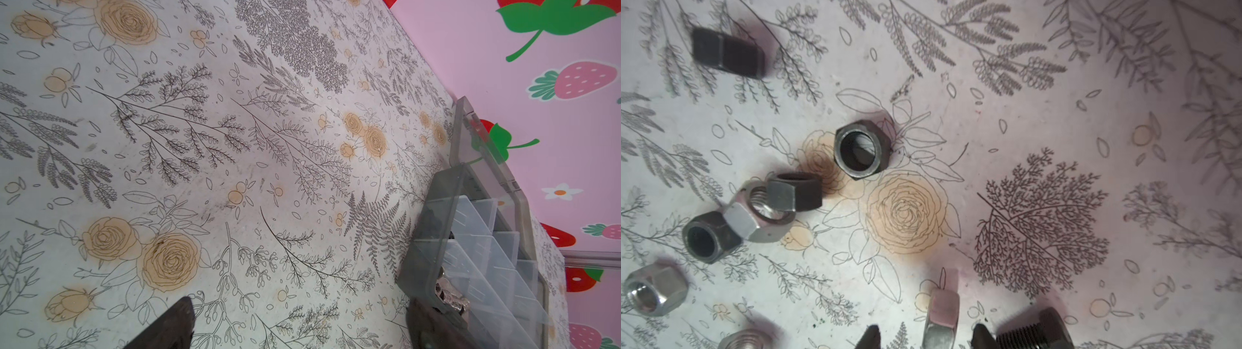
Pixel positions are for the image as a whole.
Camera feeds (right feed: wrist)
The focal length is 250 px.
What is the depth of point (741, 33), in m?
0.106
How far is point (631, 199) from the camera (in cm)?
13.4
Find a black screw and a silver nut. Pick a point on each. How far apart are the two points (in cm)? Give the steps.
Black screw: at (1036, 337), depth ≈ 10.9 cm
Silver nut: at (941, 321), depth ≈ 10.0 cm
Gap across the image ≈ 4.4 cm
Depth gap = 10.9 - 10.0 = 0.9 cm
Straight-line distance = sqrt(gap across the image^2 + depth gap^2) = sqrt(4.4^2 + 0.9^2) = 4.5 cm
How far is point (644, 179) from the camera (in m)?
0.129
